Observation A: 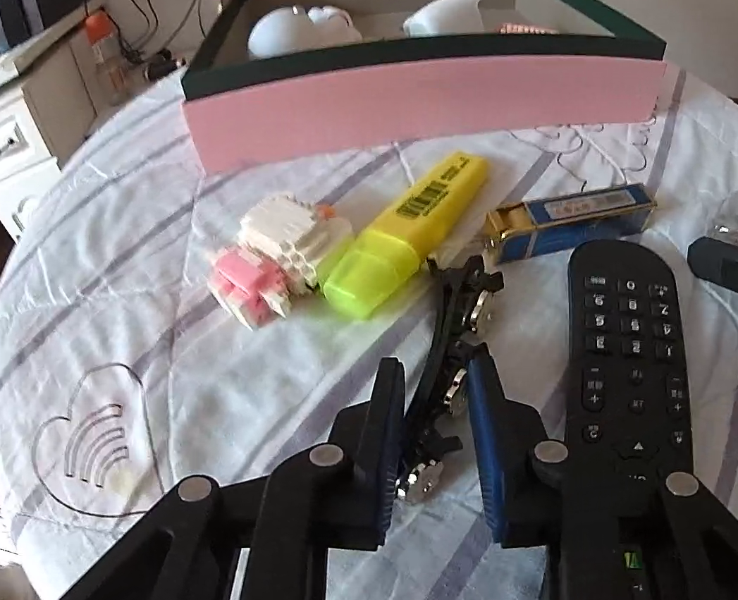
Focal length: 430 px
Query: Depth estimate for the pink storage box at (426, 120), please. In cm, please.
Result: 21.3
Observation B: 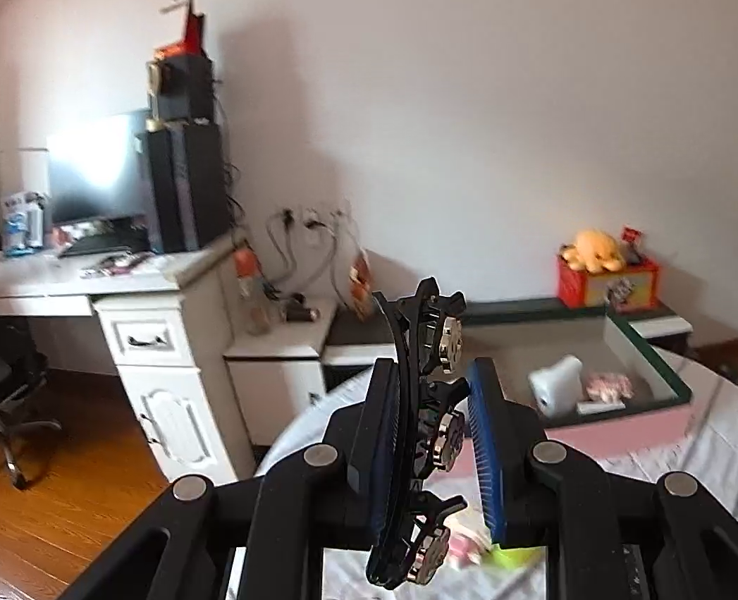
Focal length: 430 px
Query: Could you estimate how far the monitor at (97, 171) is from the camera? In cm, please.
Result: 130.8
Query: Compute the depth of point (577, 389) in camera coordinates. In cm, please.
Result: 41.3
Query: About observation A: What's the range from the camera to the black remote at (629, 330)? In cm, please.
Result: 12.5
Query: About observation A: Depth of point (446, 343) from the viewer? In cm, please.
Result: 13.4
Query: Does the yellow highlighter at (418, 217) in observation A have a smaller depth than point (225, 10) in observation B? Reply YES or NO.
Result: YES.
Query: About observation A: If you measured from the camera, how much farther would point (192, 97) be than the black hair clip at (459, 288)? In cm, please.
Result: 3.9
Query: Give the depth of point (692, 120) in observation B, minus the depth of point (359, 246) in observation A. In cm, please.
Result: 105.2
